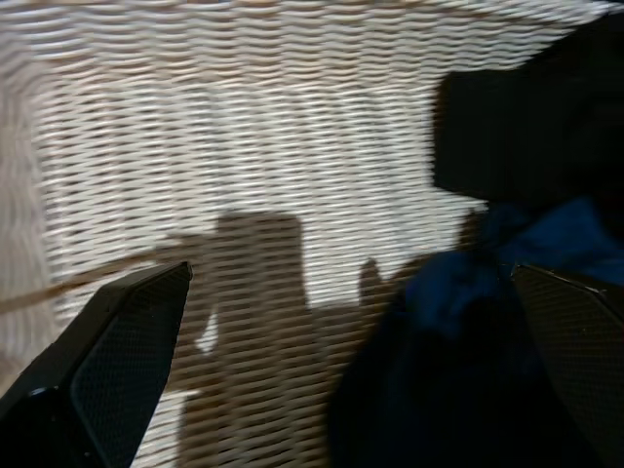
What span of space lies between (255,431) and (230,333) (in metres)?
0.050

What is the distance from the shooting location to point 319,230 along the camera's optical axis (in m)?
0.219

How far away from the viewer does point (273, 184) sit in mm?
216

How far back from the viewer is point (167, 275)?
3.84 inches

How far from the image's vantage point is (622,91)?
0.229 meters

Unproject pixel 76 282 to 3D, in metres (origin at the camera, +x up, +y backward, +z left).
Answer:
(-0.021, -0.174, 0.107)

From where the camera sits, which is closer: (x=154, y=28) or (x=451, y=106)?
(x=154, y=28)

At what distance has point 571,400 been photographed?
0.275ft

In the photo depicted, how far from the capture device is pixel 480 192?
0.790ft

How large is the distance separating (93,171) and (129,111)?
36 millimetres

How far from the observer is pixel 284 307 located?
206 mm

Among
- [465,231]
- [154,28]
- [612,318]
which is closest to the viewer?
[612,318]

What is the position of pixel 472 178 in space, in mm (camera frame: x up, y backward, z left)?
(37, -242, -104)

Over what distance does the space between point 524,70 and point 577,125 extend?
5.1cm

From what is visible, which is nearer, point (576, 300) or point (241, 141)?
point (576, 300)

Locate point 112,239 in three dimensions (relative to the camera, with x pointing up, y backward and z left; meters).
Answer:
(-0.001, -0.185, 0.096)

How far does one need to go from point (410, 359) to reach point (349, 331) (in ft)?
0.118

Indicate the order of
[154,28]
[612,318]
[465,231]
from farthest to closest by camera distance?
1. [465,231]
2. [154,28]
3. [612,318]

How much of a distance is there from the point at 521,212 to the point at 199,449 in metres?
0.222

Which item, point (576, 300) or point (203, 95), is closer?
point (576, 300)

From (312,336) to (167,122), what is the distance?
13.9cm

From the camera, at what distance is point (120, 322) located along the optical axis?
0.076m

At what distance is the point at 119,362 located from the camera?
7.4 cm
